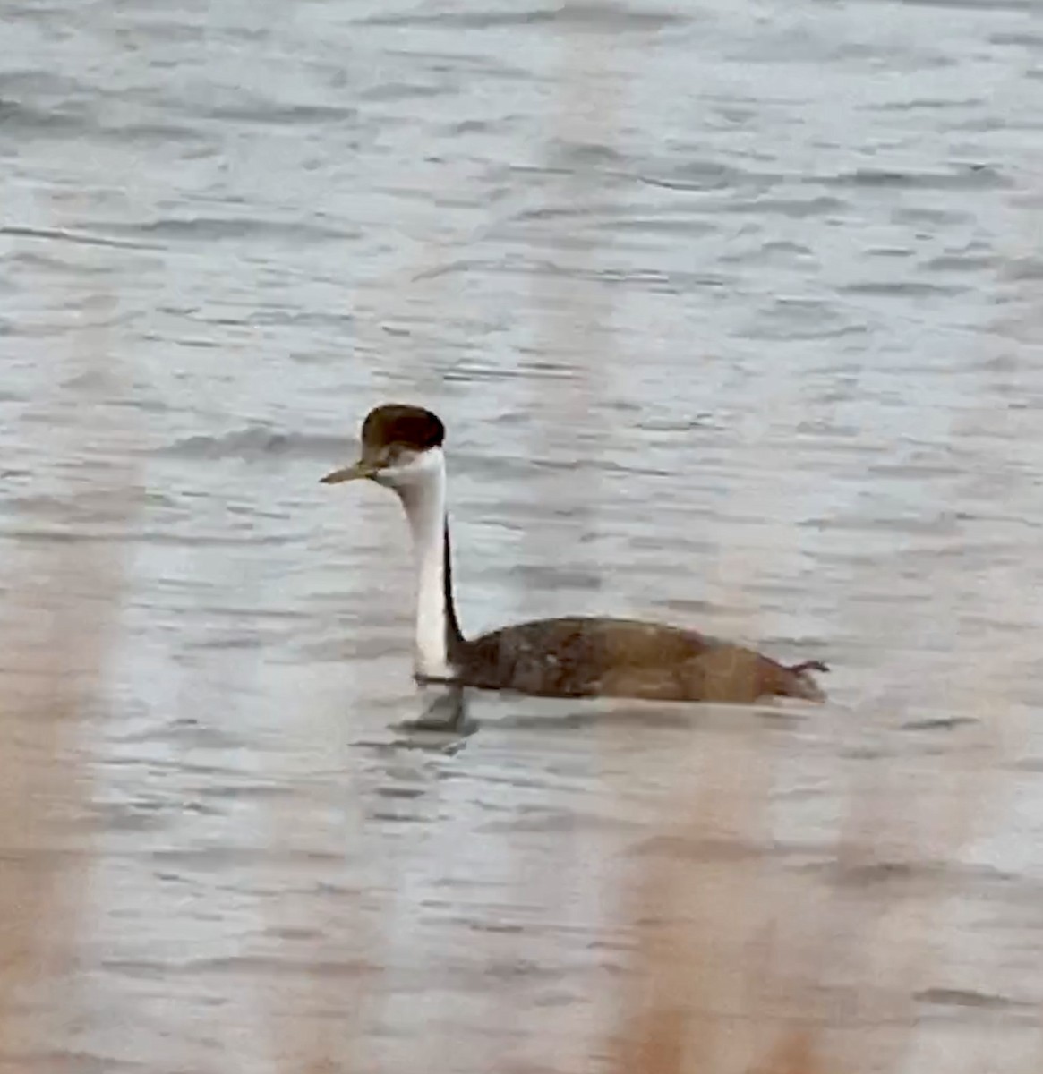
distance camera the western grebe at x=546, y=640

3.09 m

